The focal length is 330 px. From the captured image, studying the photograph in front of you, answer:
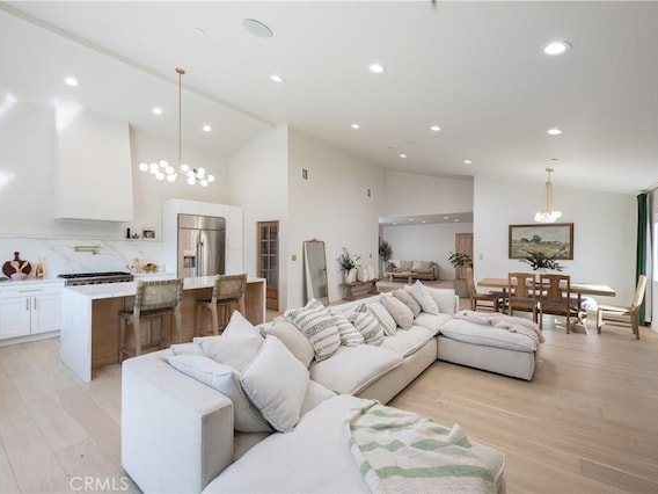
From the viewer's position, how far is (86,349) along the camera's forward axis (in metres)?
3.33

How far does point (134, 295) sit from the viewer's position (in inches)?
140

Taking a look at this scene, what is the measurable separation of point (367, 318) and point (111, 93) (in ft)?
16.5

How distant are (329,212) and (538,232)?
183 inches

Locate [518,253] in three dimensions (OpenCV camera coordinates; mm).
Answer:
(4283, 142, 7274)

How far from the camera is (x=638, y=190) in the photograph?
5854 mm

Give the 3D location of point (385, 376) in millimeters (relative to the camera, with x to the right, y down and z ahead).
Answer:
(462, 1049, 2665)

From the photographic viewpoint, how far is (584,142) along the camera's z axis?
3.90 m

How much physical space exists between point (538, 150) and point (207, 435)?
5.22m

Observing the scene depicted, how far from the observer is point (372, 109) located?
4.51 meters

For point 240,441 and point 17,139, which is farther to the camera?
point 17,139

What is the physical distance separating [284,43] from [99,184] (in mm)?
4020

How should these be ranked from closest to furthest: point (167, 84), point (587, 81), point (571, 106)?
point (587, 81) < point (571, 106) < point (167, 84)

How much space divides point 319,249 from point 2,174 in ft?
16.9

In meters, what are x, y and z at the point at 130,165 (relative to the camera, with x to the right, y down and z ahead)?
(-3.42, -1.41, 5.85)

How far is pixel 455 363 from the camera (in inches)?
146

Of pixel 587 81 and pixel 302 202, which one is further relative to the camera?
pixel 302 202

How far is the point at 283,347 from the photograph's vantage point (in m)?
2.08

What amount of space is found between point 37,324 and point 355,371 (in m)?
4.82

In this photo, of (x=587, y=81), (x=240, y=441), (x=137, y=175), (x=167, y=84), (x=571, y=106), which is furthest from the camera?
(x=137, y=175)

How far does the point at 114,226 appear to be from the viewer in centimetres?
601

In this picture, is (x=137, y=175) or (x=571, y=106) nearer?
(x=571, y=106)

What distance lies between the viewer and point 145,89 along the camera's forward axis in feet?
16.7
